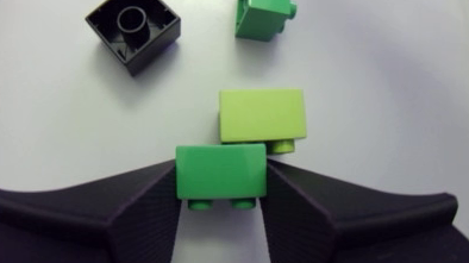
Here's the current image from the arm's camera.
Width across the lime brick at column 262, row 113, please. Measure in cm. Return JSON.
Answer:
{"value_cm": 1.9}
What's the real length of the lime brick at column 262, row 113, longest dimension, in cm? Return JSON.
Answer:
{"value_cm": 3.1}
Compare the depth of the black brick at column 132, row 24 and the dark green brick at column 222, row 171; which is closer to the camera? Return JSON.
Answer:
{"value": "dark green brick"}
How far back from the lens is the lime brick at column 262, row 113, in cm? Return JSON.
Answer:
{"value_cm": 9.4}
